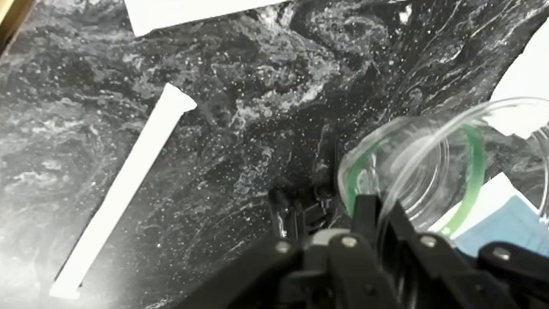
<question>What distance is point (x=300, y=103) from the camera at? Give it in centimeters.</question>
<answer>33.0</answer>
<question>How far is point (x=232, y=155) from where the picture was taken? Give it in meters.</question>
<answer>0.351</answer>
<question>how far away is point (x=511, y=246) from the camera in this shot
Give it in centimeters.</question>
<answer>12.0</answer>
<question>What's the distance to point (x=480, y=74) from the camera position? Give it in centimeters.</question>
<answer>33.3</answer>
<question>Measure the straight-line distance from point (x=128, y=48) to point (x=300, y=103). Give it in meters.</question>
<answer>0.123</answer>
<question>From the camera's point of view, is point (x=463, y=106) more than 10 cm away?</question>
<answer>Yes</answer>
